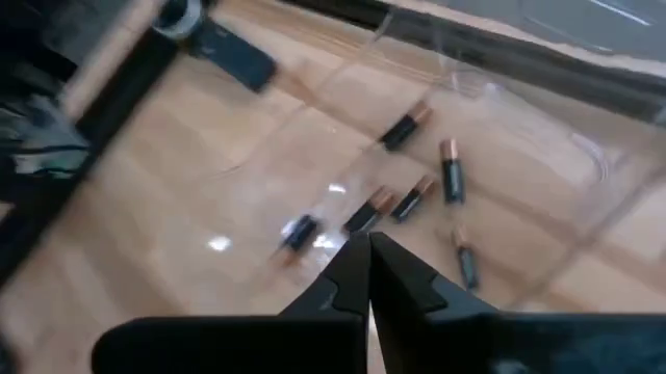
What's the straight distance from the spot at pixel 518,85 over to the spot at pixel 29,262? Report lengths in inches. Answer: roughly 23.1in
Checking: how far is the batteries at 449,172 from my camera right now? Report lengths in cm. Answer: 25.3cm.
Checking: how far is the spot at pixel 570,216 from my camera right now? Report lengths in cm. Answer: It's 22.3cm away.
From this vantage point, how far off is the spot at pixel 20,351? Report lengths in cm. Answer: That's 37.6cm.
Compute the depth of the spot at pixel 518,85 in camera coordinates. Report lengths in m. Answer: Approximately 0.263m.
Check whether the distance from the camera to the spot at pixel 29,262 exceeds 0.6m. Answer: No.
